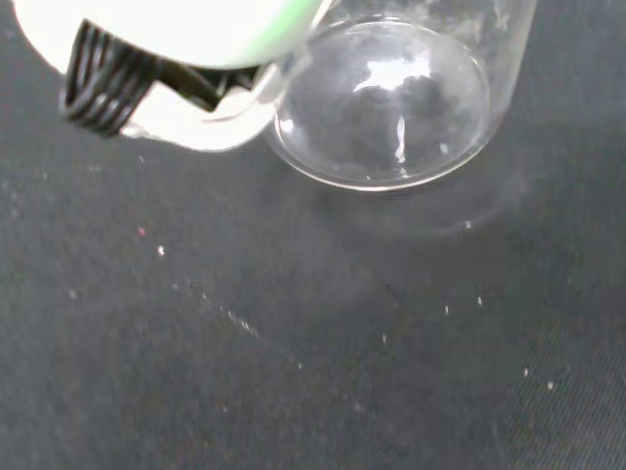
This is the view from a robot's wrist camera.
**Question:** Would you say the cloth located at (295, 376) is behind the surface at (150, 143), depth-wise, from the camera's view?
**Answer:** No

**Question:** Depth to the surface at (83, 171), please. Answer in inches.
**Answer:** 6.8 inches

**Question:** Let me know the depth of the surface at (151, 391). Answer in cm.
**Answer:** 13.4 centimetres

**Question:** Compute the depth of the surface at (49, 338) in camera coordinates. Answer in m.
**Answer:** 0.143 metres

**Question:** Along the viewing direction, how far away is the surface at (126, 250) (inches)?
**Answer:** 6.2 inches

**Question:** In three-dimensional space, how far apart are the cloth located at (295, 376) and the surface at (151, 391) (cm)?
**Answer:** 3.2 centimetres

